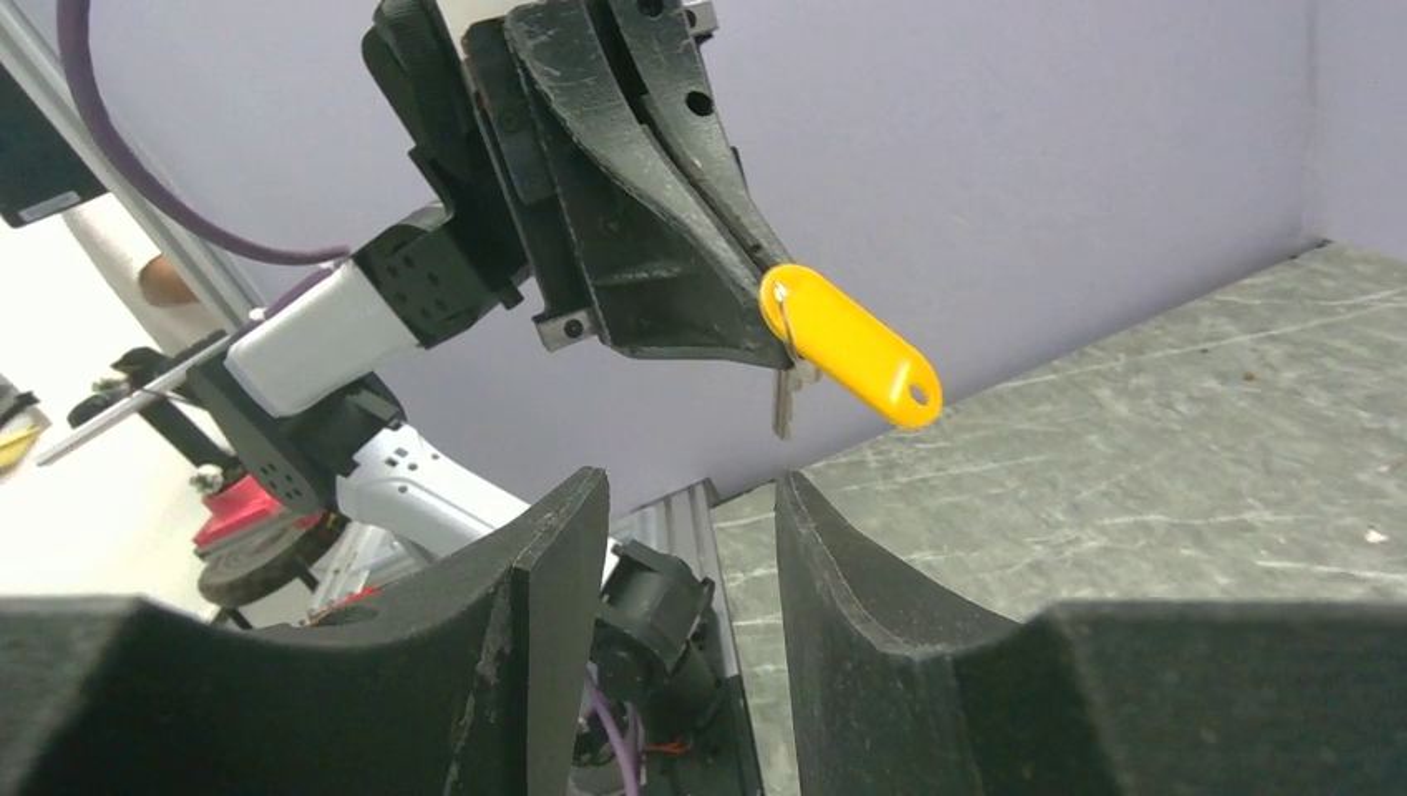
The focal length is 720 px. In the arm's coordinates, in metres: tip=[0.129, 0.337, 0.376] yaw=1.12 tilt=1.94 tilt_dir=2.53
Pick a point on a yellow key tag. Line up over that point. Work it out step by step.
Yellow key tag: at (823, 324)
Going straight down, the gripper lands: below the picture
Error right in the picture ~ 0.036 m
Error up in the picture ~ 0.021 m
Picture right, in the arm's axes = (cos(yaw), sin(yaw)) = (cos(1.12), sin(1.12)) = (0.436, 0.900)
Picture up, in the arm's axes = (-sin(yaw), cos(yaw)) = (-0.900, 0.436)
Move = error right * picture right + error up * picture up = 0.036 * (0.436, 0.900) + 0.021 * (-0.900, 0.436) = (-0.003, 0.042) m
Target = tip + move = (0.129, 0.337) + (-0.003, 0.042) = (0.126, 0.379) m
Distance to move = sqrt((-0.003)**2 + 0.042**2) = 0.042 m
Lined up to begin with (within 0.02 m)? 0.042 >= 0.02, so no
